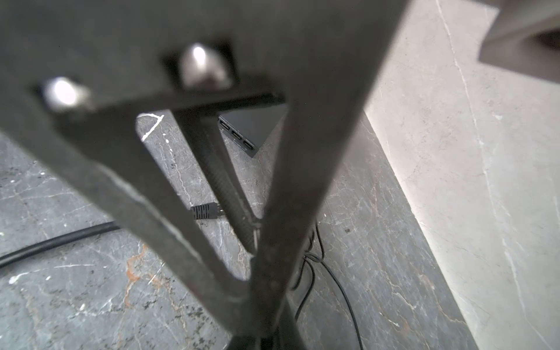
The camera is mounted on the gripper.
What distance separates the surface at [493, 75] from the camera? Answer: 11.0 in.
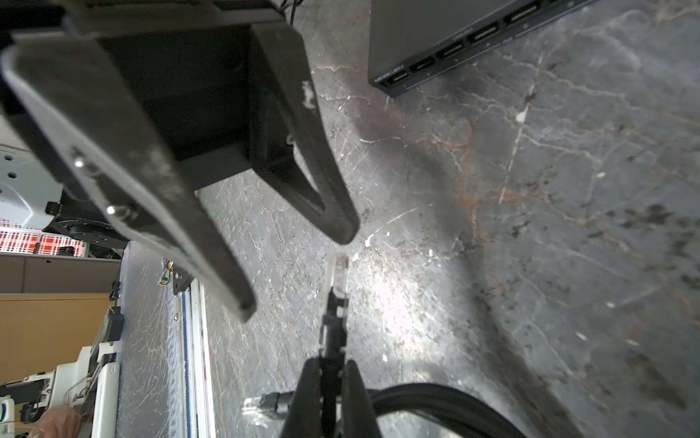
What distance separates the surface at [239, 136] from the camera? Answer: 5.0 in.
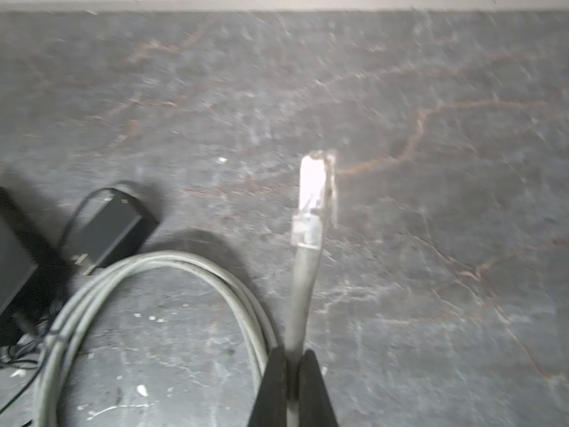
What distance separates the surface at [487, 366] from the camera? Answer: 6.6 in.
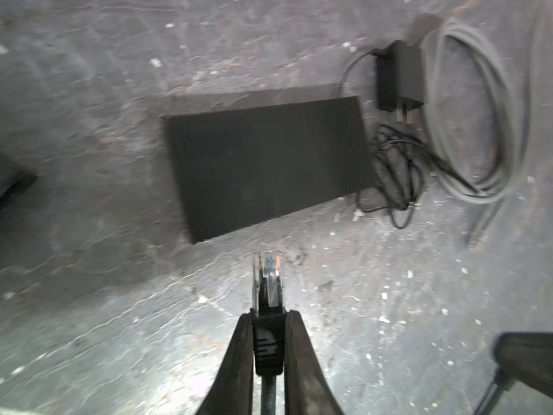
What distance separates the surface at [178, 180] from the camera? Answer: 4.7 in.
